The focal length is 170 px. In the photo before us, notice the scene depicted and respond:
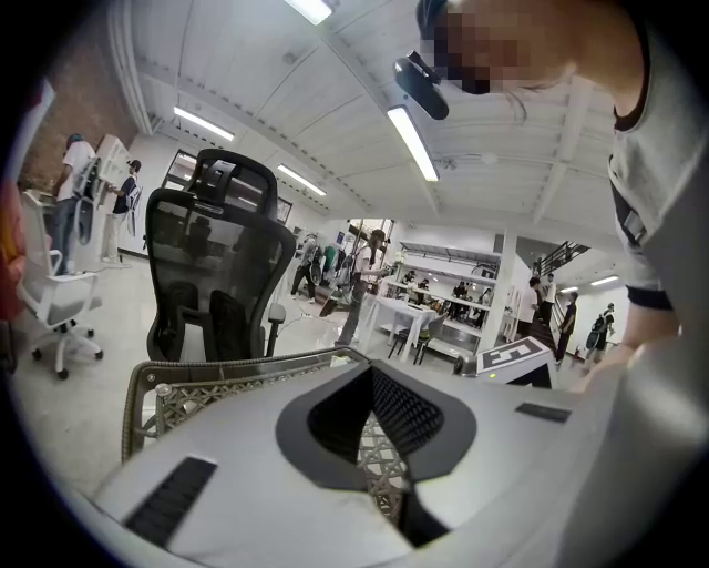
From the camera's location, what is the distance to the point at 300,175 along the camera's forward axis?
3075 mm

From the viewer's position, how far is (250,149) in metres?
2.534

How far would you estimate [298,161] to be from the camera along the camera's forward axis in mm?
2703

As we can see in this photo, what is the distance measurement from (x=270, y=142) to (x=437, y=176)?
2773 mm

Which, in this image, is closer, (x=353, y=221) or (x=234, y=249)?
(x=234, y=249)

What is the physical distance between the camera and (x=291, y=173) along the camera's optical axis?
9.673 ft

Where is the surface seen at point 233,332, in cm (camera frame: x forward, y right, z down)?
(44.8, -42.1, 16.5)

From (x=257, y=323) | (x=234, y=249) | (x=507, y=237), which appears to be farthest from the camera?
(x=507, y=237)

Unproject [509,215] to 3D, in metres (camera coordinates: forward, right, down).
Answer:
(2.391, 2.709, -1.221)

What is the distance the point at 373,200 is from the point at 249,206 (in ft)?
13.629

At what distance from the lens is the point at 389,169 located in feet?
8.601

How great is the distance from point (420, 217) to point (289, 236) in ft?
11.700

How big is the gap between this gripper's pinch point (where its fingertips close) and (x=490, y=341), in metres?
3.038

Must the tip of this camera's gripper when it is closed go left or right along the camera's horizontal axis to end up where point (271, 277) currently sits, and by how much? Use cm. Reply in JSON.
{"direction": "left", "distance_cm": 27.3}

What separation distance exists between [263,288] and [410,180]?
3.214 metres

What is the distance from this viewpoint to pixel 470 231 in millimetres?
3195

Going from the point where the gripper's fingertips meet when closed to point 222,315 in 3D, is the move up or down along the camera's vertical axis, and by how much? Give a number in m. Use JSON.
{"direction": "down", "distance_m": 0.053}

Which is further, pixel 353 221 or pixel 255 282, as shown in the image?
pixel 353 221

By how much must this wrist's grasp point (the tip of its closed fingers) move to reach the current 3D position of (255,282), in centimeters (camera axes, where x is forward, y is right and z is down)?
(34.4, -33.4, -5.1)

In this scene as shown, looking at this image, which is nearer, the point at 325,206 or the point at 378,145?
the point at 378,145

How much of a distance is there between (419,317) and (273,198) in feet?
5.018

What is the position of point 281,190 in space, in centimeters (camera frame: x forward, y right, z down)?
(401.1, -224.3, -252.3)

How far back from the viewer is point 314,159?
278.5cm

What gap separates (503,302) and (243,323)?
310.9cm

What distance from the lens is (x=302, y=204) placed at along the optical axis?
4414 mm

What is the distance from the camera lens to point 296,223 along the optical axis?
14.475ft

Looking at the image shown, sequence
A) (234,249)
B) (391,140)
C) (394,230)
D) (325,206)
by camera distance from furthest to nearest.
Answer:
(325,206) → (394,230) → (391,140) → (234,249)
